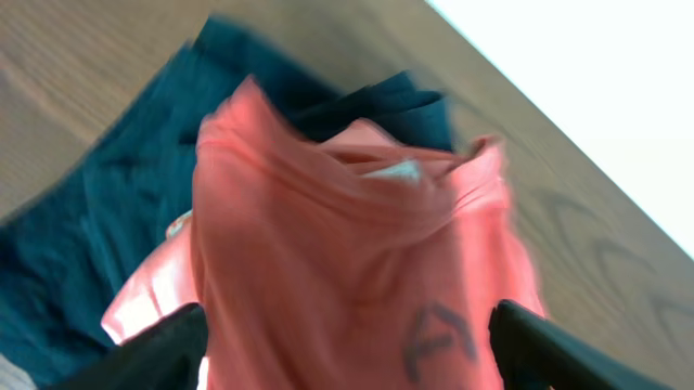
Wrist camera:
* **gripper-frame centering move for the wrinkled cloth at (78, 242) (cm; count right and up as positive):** [-19.9, -7.2]
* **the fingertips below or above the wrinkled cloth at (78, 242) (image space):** below
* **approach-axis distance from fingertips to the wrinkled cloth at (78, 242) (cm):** 14.4
